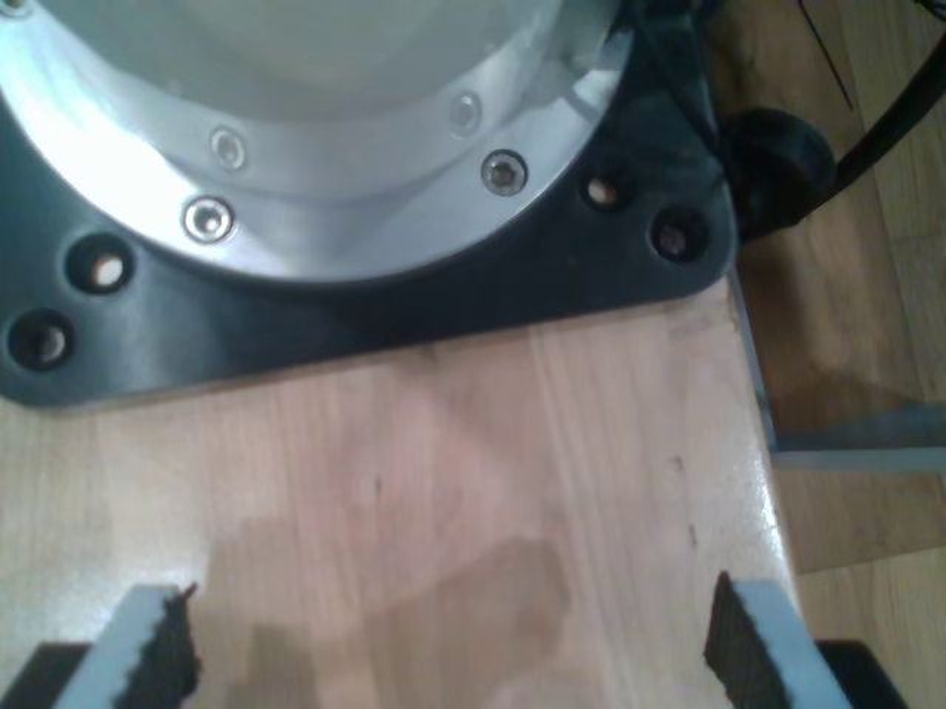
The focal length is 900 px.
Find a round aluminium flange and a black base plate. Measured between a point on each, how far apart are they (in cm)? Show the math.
Round aluminium flange: at (343, 124), depth ≈ 10.5 cm
Black base plate: at (182, 325), depth ≈ 17.2 cm
Difference in the image plane ≈ 4.5 cm
Depth difference = 17.2 − 10.5 = 6.7 cm
Straight-line distance = √(difference in the image plane² + depth difference²) = √(4.5² + 6.7²) = 8.1 cm
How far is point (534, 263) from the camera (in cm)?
16.4
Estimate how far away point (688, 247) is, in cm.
18.4
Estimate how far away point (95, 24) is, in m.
0.086
